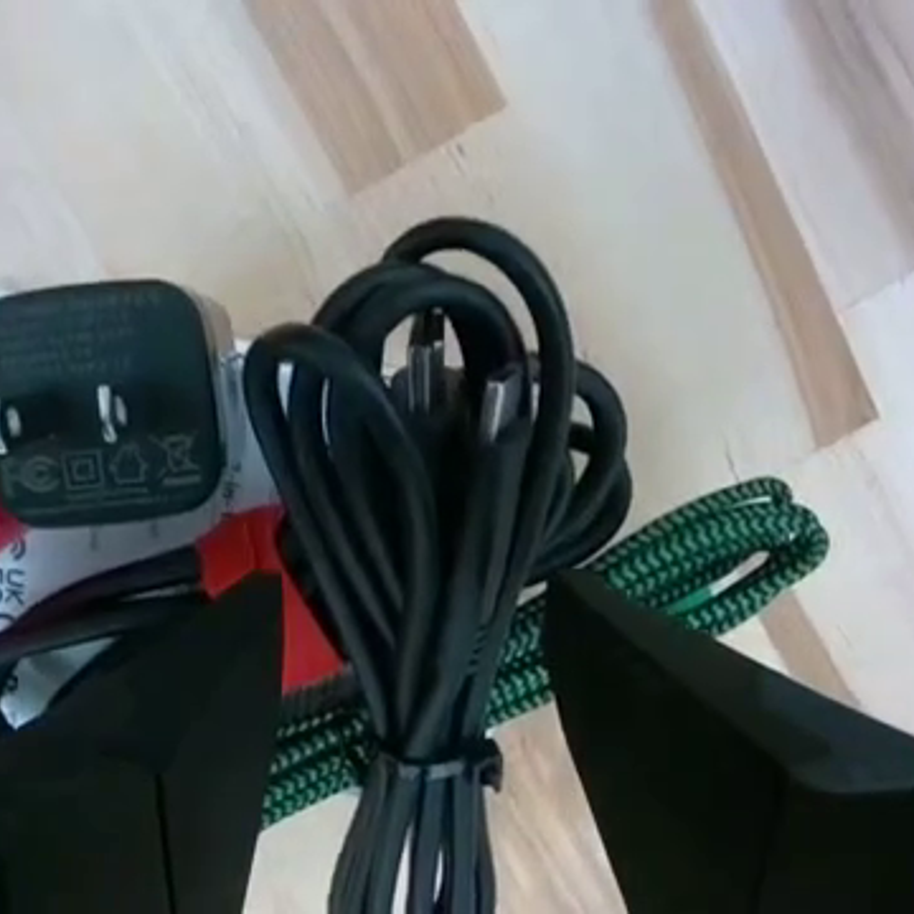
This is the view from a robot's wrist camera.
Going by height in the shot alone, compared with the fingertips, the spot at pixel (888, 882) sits lower.
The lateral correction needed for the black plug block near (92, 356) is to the left.
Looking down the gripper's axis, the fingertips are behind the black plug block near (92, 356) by 0.8 cm.
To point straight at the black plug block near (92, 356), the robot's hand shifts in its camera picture up.
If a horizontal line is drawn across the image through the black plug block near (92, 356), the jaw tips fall below it.
